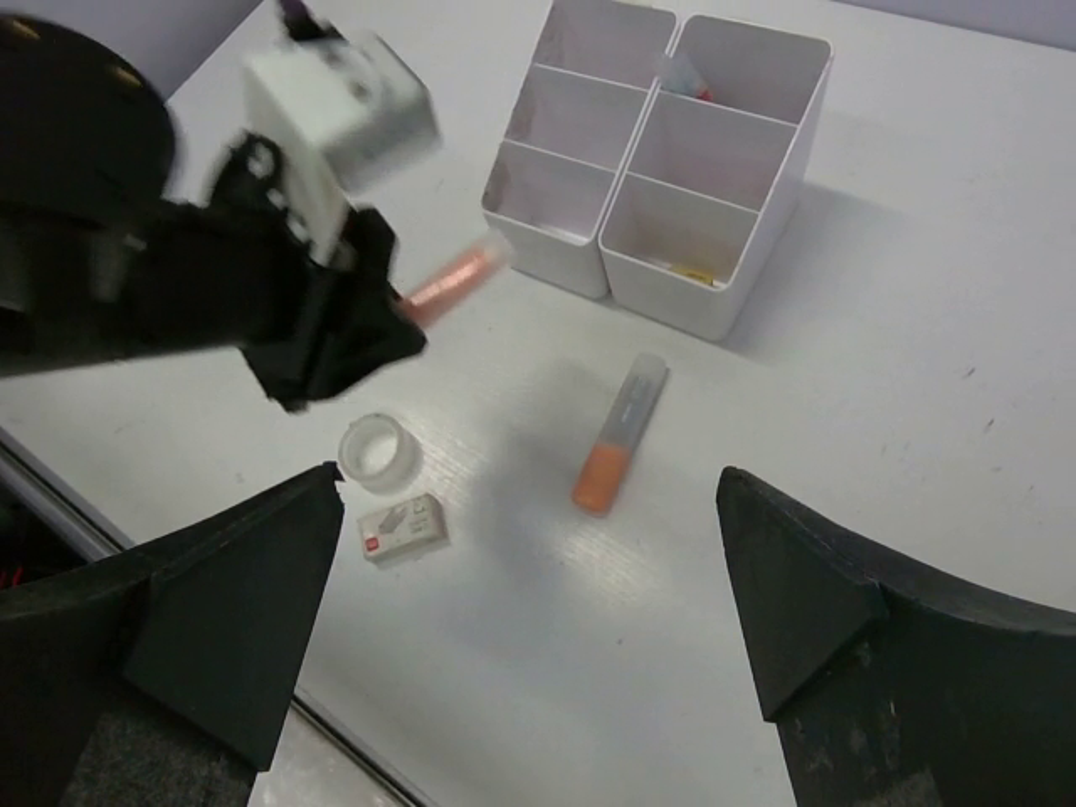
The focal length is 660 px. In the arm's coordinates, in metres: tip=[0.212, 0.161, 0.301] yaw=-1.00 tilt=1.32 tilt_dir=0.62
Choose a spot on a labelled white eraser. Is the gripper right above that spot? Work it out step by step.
Labelled white eraser: at (400, 528)
Going straight down, the gripper lands at: (644, 628)
Offset right in the picture ≈ -0.158 m
Offset up in the picture ≈ 0.066 m
Picture right, in the arm's axes = (cos(yaw), sin(yaw)) = (cos(-1.00), sin(-1.00)) = (0.540, -0.841)
Picture up, in the arm's axes = (-sin(yaw), cos(yaw)) = (0.841, 0.540)
Move = offset right * picture right + offset up * picture up = -0.158 * (0.540, -0.841) + 0.066 * (0.841, 0.540) = (-0.030, 0.169) m
Goal = tip + move = (0.212, 0.161) + (-0.030, 0.169) = (0.182, 0.330) m
Distance to move = sqrt((-0.030)^2 + 0.169^2) = 0.172 m
Lined up (within 0.02 m)? 0.172 >= 0.02, so no
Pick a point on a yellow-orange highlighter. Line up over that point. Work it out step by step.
Yellow-orange highlighter: at (602, 471)
Going straight down, the gripper lands at: (644, 628)
Offset right in the picture ≈ -0.021 m
Offset up in the picture ≈ 0.095 m
Picture right, in the arm's axes = (cos(yaw), sin(yaw)) = (cos(-1.00), sin(-1.00)) = (0.540, -0.841)
Picture up, in the arm's axes = (-sin(yaw), cos(yaw)) = (0.841, 0.540)
Move = offset right * picture right + offset up * picture up = -0.021 * (0.540, -0.841) + 0.095 * (0.841, 0.540) = (0.069, 0.069) m
Goal = tip + move = (0.212, 0.161) + (0.069, 0.069) = (0.281, 0.230) m
Distance to move = sqrt(0.069^2 + 0.069^2) = 0.098 m
Lined up before the move (within 0.02 m)? 0.098 >= 0.02, so no
